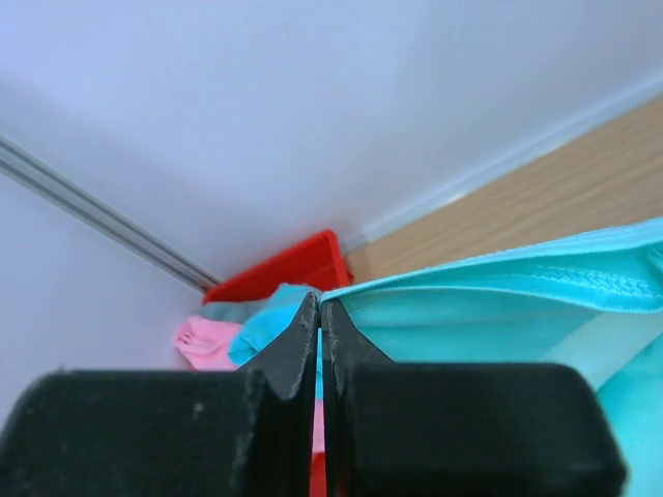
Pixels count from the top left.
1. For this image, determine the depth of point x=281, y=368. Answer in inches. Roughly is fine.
The distance between the camera and point x=281, y=368 comes out to 3 in.
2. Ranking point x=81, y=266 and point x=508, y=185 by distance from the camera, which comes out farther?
Comparing point x=508, y=185 and point x=81, y=266, the more distant object is point x=508, y=185.
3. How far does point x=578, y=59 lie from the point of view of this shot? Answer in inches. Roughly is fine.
The z-distance from the camera to point x=578, y=59 is 23 in.
